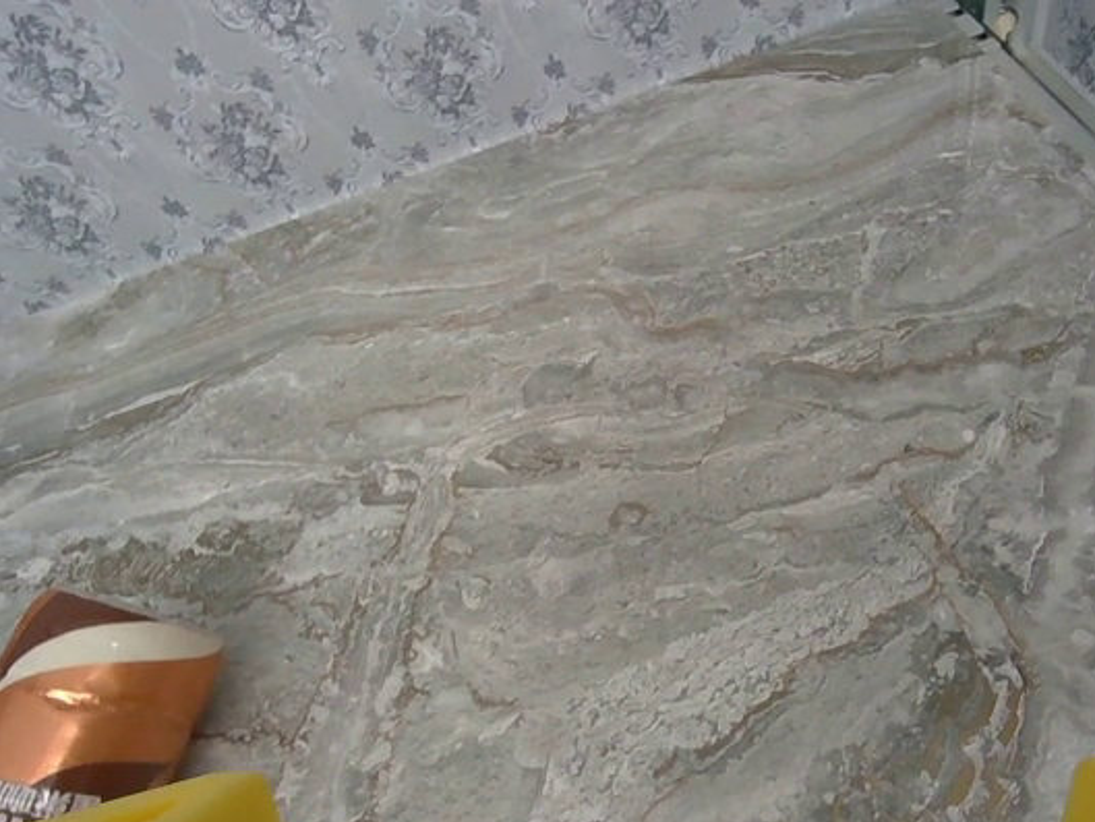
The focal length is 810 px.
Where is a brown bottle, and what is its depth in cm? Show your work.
Pixel: (92, 694)
Edge pixels: (72, 794), (125, 609)
Size in pixels = sqrt((125 - 72)**2 + (794 - 609)**2) = 192 px
Actual size ~ 5.4 cm
Depth = focal length * actual size / size in pixels = 810 * 5.4 / 192 = 22.8 cm
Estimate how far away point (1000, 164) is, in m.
0.354
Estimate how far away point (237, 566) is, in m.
0.325
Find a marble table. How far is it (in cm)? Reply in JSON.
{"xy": [682, 477], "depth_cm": 30.1}
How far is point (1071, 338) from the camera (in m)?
0.296
